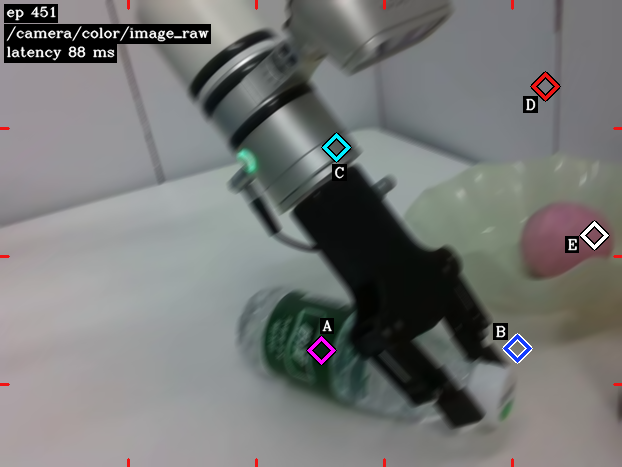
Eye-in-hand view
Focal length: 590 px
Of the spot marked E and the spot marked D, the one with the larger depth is the spot marked D.
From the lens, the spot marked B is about 41 cm away.
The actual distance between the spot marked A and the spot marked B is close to 14 cm.
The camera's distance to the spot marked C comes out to 30 cm.
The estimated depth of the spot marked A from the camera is 37 cm.
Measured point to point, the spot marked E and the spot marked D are 21 cm apart.
